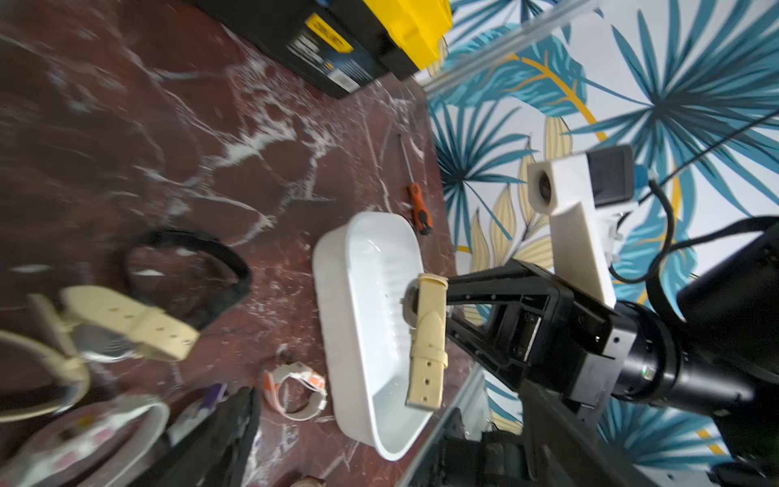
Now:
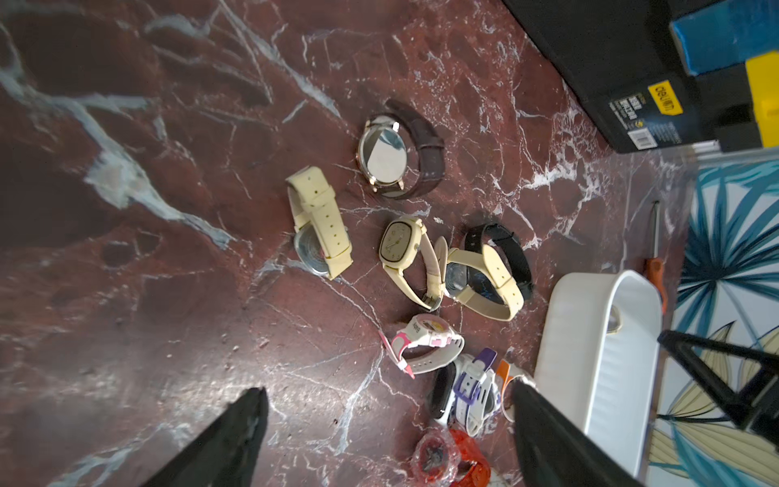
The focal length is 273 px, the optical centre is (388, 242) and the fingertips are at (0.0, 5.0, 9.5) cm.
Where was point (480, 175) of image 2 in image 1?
[112, 174]
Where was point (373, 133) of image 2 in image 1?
out of view
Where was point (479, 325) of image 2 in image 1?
[213, 355]
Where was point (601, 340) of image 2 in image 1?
[352, 299]
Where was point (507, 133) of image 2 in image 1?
[144, 105]
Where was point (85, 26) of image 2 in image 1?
out of view
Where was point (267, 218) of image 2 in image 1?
out of view
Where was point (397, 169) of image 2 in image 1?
out of view
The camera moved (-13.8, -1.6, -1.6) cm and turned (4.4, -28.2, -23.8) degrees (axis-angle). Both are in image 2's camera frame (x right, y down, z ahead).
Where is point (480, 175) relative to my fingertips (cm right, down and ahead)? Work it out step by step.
Match in image 1: (112, 174)
Lens distortion: small
Without the rotation = (112, 174) rotated by (-4.4, 28.2, 23.8) degrees = (335, 155)
Parallax in x = 335 - 480 = -145 px
Pixels from centre = 335 - 388 = -53 px
Depth = (focal length × move right - pixels from centre × move ahead) / parallax = (273 × (-13.8) - (-53) × (-1.6)) / (-145) = (-3767.4 - 84.8) / (-145) = -3852.2 / (-145) = 26.6 cm
Right of the camera ≈ 8.9 cm
Down from the camera ≈ -6.1 cm
From the fingertips = (right, down, depth) - fingertips = (8.9, -6.1, 26.6) - (0.0, 5.0, 9.5) = (8.9, -11.1, 17.1) cm
Is that point where the fingertips would close? no
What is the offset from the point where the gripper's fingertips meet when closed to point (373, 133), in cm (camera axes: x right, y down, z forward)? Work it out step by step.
Match in image 1: out of view, so can't triangulate
Depth ≈ 18.9 cm
Right of the camera ≈ -1.1 cm
Down from the camera ≈ -7.1 cm
From the fingertips = (right, down, depth) - fingertips = (-1.1, -7.1, 18.9) - (0.0, 5.0, 9.5) = (-1.1, -12.1, 9.4) cm
Is that point where the fingertips would close? no
